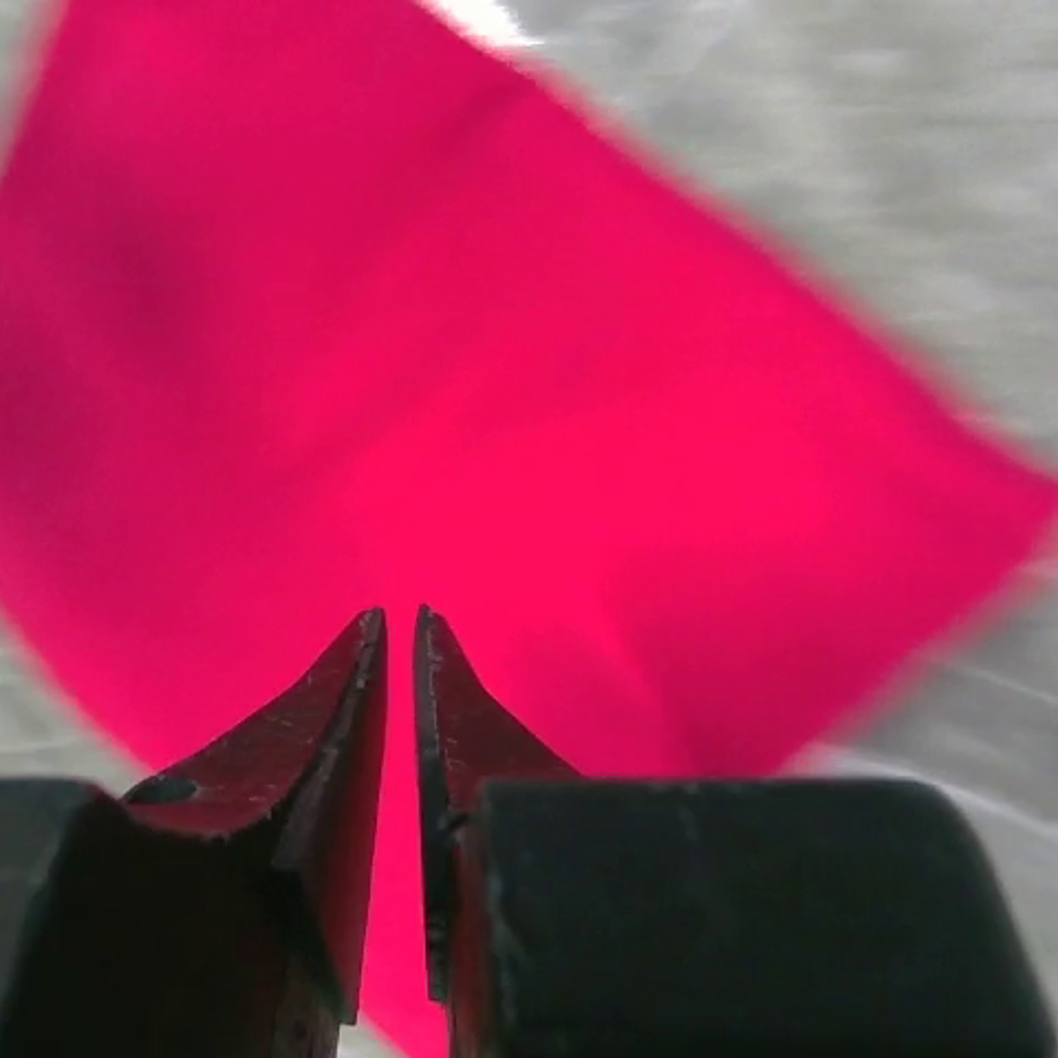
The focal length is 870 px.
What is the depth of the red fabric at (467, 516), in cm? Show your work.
True span ≈ 27.9 cm
Edge pixels: (3, 172), (788, 755)
Span in the image = √((788 - 3)² + (755 - 172)²) = 978 px
Depth = focal length · true span / span in the image = 870 · 27.9 / 978 = 24.8 cm
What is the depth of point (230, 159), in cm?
23.5
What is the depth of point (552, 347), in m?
0.211
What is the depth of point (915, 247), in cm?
19.3
